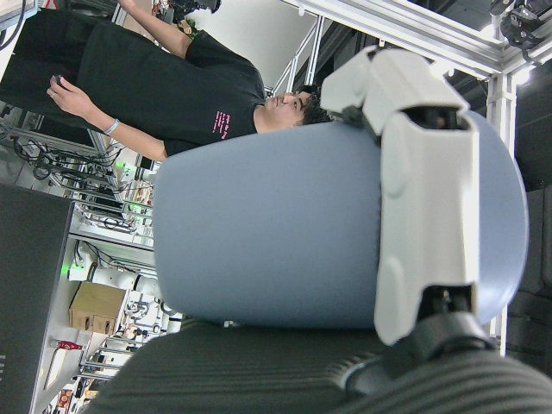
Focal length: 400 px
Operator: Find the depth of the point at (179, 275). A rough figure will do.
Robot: 106 mm.
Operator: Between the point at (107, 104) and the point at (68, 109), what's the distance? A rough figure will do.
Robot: 120 mm.
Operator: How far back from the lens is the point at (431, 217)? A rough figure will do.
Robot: 71 mm.
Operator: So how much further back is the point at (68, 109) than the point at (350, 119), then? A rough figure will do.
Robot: 1127 mm.
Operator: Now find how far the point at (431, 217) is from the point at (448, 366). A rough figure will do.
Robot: 25 mm.
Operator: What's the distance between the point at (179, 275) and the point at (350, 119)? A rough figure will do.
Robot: 61 mm.
